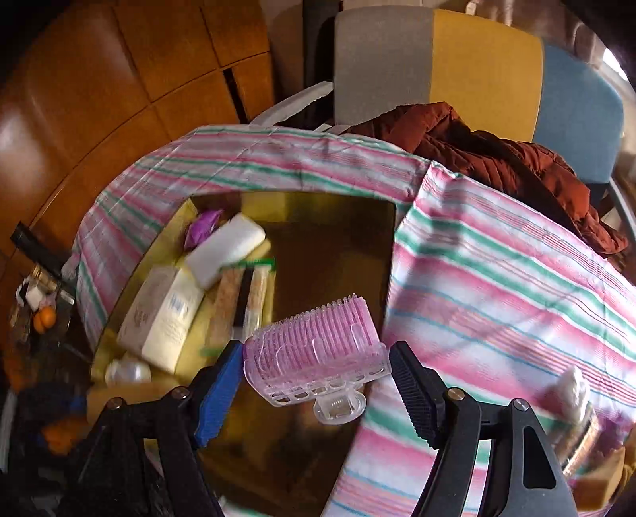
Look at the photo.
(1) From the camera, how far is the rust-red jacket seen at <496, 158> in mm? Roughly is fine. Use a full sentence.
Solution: From the viewpoint of this photo, the rust-red jacket seen at <496, 158> is 331 mm away.
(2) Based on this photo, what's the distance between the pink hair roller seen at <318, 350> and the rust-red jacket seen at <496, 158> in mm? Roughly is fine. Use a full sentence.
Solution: The distance of the pink hair roller seen at <318, 350> from the rust-red jacket seen at <496, 158> is about 485 mm.
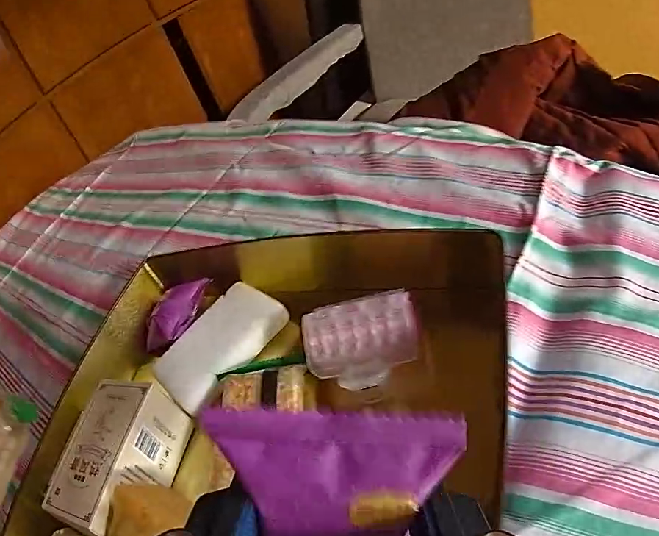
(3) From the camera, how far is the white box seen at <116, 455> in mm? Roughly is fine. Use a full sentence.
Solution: From the viewpoint of this photo, the white box seen at <116, 455> is 211 mm away.
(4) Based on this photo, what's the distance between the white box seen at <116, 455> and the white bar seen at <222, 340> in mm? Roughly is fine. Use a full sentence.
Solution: The distance of the white box seen at <116, 455> from the white bar seen at <222, 340> is about 110 mm.
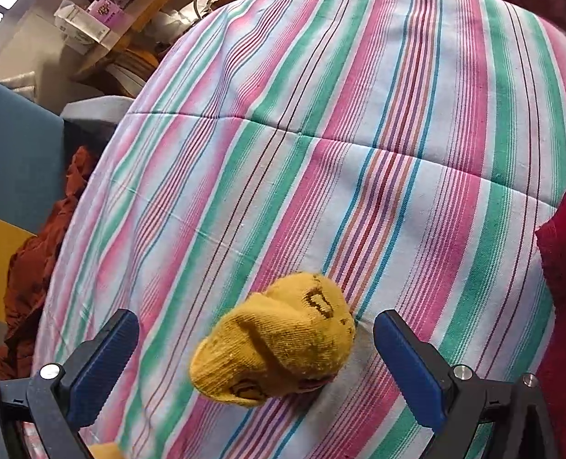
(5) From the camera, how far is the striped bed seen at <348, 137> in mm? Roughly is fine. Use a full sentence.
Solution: From the viewpoint of this photo, the striped bed seen at <348, 137> is 179 mm away.
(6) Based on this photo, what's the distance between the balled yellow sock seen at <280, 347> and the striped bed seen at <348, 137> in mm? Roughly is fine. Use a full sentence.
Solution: The distance of the balled yellow sock seen at <280, 347> from the striped bed seen at <348, 137> is about 139 mm.
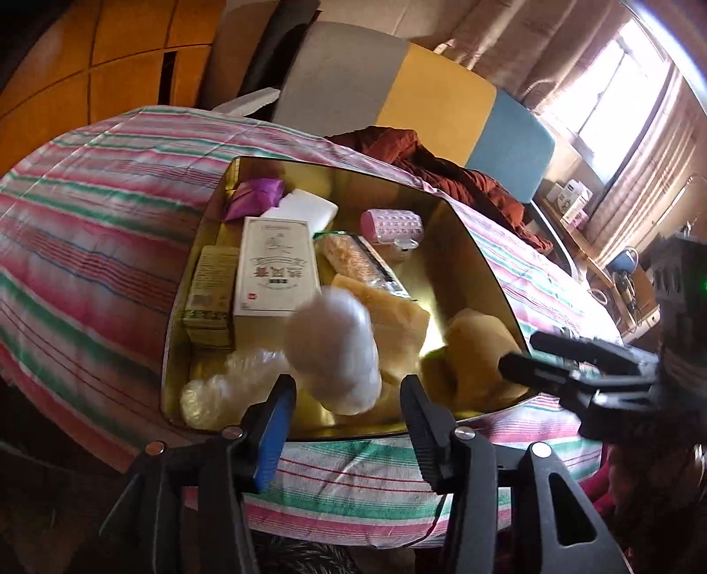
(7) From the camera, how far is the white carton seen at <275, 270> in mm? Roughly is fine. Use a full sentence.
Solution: From the viewpoint of this photo, the white carton seen at <275, 270> is 166 mm away.
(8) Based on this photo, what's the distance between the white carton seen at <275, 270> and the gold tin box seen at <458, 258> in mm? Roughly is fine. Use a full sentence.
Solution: The distance of the white carton seen at <275, 270> from the gold tin box seen at <458, 258> is about 233 mm.
